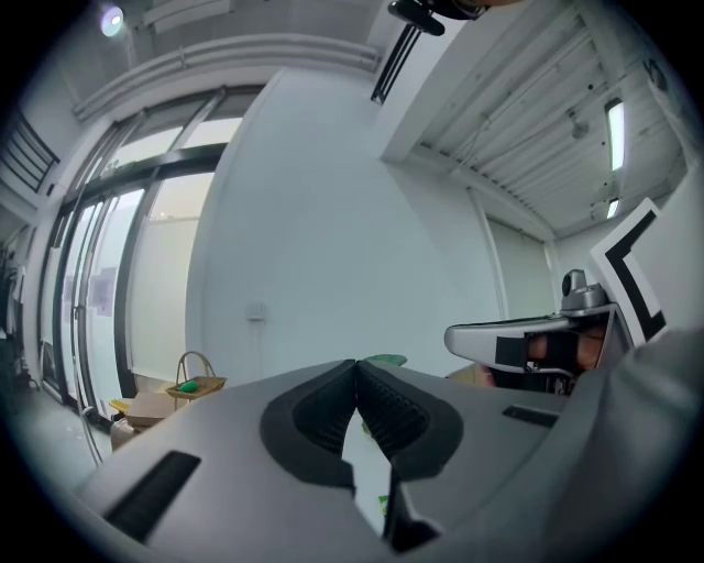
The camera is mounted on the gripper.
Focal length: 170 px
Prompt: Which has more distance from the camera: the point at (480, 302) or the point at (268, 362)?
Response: The point at (480, 302), I'd say.

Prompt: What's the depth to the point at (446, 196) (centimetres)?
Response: I'd say 136.9 cm.

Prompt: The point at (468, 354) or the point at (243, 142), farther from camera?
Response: Looks like the point at (243, 142).

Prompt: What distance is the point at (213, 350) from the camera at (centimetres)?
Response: 61.5 cm or so.

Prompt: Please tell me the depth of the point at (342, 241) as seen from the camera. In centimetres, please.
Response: I'd say 92.6 cm.

